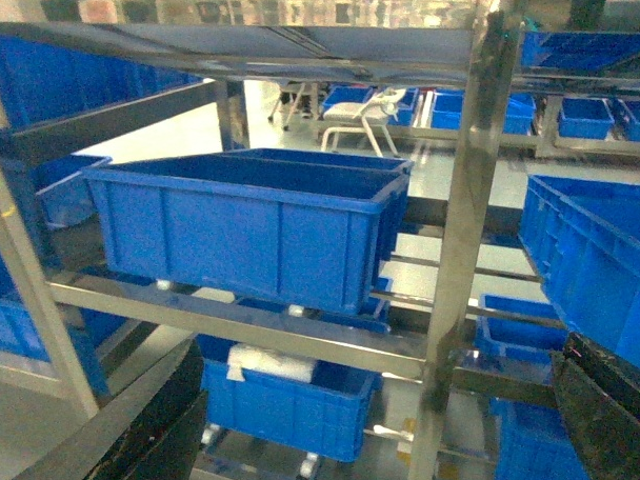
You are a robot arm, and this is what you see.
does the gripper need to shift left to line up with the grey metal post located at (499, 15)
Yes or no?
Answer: no
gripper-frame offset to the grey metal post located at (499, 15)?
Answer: right by 4.7 inches, up by 2.5 inches, forward by 12.7 inches
